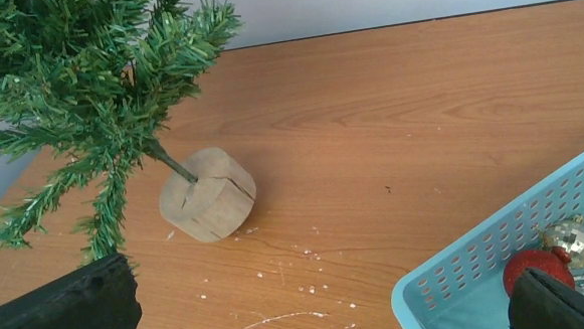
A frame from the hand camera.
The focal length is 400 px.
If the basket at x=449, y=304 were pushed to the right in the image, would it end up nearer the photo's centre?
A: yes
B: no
B
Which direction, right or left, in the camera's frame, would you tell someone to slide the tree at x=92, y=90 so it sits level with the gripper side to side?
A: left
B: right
B
